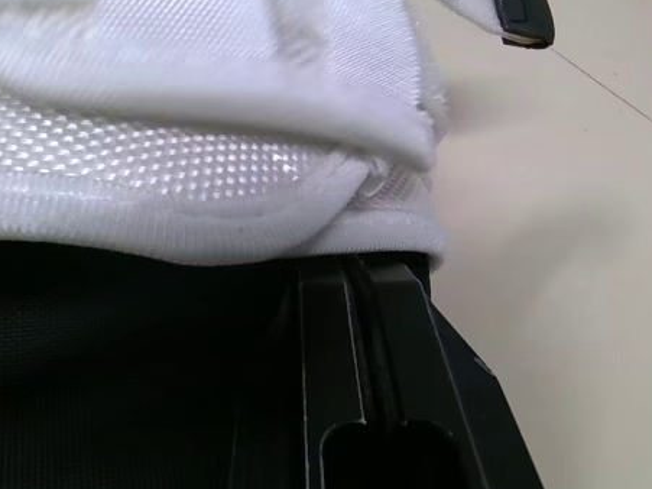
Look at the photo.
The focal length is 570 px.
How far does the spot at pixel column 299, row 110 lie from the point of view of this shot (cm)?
6.7 cm.

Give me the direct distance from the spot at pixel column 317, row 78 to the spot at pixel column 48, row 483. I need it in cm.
Just about 6.1 cm.

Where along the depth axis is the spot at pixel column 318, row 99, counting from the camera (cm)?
It's roughly 6.9 cm from the lens.

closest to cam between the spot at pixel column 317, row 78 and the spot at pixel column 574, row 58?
The spot at pixel column 317, row 78 sits closer.

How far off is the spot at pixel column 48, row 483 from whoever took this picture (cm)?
The depth is 6.9 cm.

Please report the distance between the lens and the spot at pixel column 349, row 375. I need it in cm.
Maybe 6.1 cm.

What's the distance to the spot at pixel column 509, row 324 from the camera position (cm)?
The camera is 14.7 cm from the spot at pixel column 509, row 324.

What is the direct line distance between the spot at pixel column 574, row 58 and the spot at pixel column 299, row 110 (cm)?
Around 24.1 cm, point to point.

